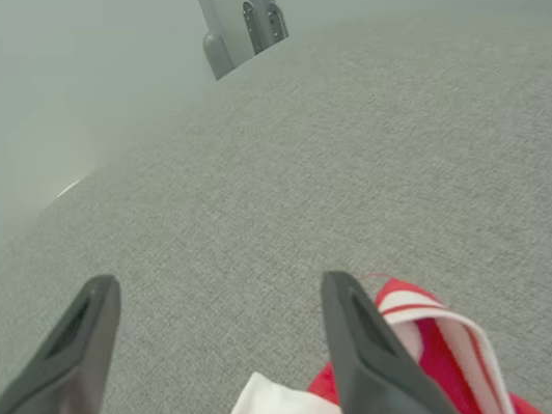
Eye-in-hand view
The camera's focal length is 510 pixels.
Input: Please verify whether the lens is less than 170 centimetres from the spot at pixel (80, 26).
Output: yes
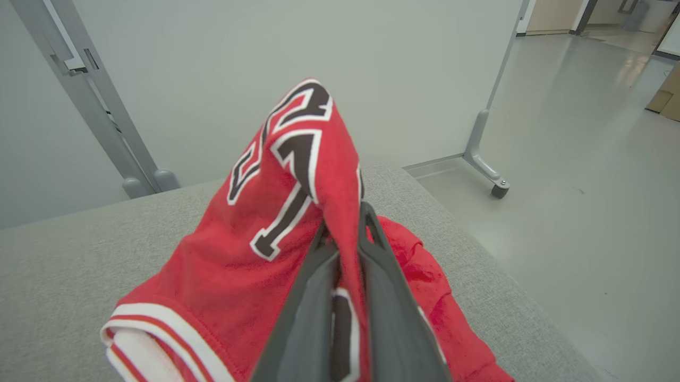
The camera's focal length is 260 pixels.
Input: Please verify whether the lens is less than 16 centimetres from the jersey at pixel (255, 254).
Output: yes
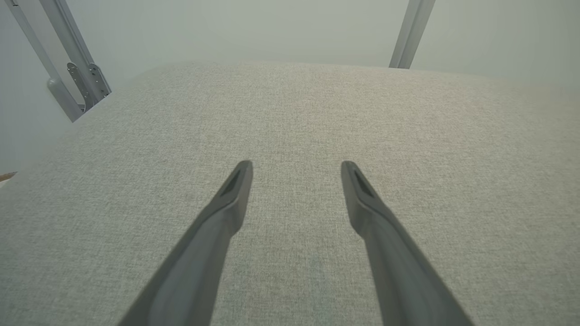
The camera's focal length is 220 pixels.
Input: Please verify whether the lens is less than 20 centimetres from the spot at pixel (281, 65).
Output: no
